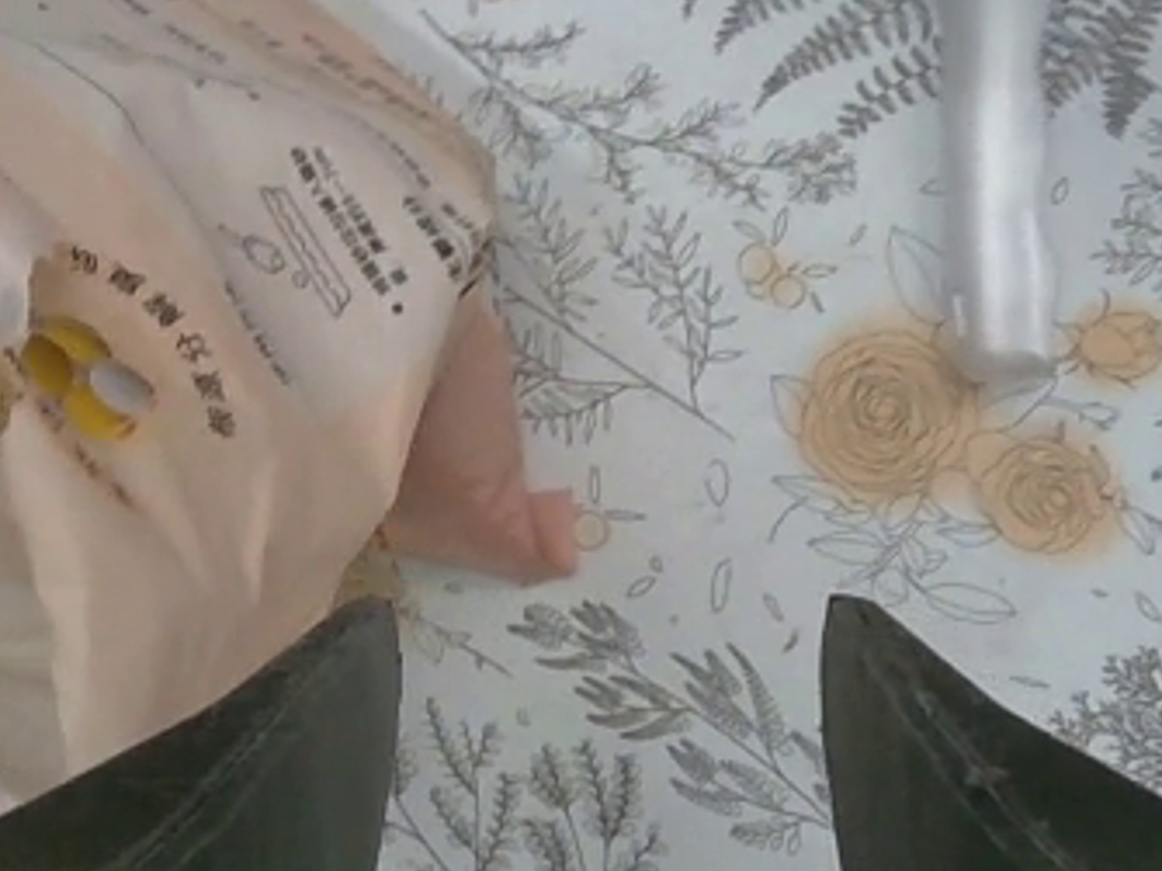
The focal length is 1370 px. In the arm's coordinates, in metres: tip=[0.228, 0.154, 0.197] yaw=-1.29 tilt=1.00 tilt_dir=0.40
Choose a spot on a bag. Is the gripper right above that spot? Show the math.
Bag: pixel (1, 275)
Spot straight below the gripper: (751, 626)
Gap right in the picture ~ -0.067 m
Gap up in the picture ~ 0.039 m
Picture right, in the arm's axes = (cos(yaw), sin(yaw)) = (cos(-1.29), sin(-1.29)) = (0.277, -0.961)
Picture up, in the arm's axes = (-sin(yaw), cos(yaw)) = (0.961, 0.277)
Move = gap right * picture right + gap up * picture up = -0.067 * (0.277, -0.961) + 0.039 * (0.961, 0.277) = (0.019, 0.075) m
New position = tip + move = (0.228, 0.154) + (0.019, 0.075) = (0.247, 0.229) m
Distance to move = sqrt(0.019**2 + 0.075**2) = 0.077 m
Lined up (within 0.02 m)? 0.077 >= 0.02, so no
